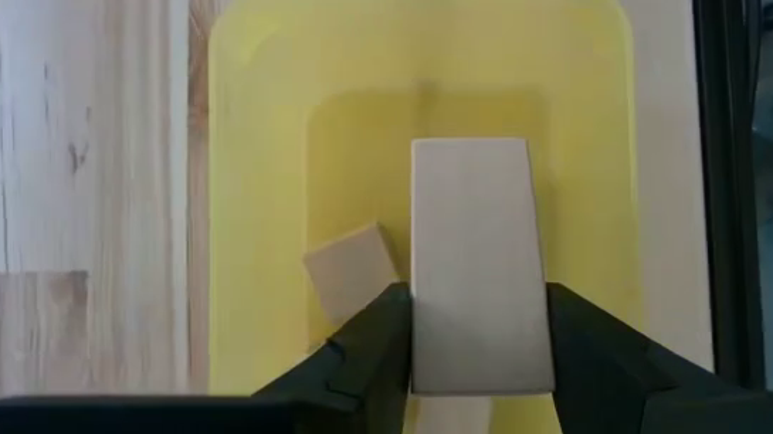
### Give the pixel coordinates of a yellow tray.
(x=264, y=138)

### Where in the image can you see a plain wood bar?
(x=468, y=238)

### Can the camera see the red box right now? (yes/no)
No

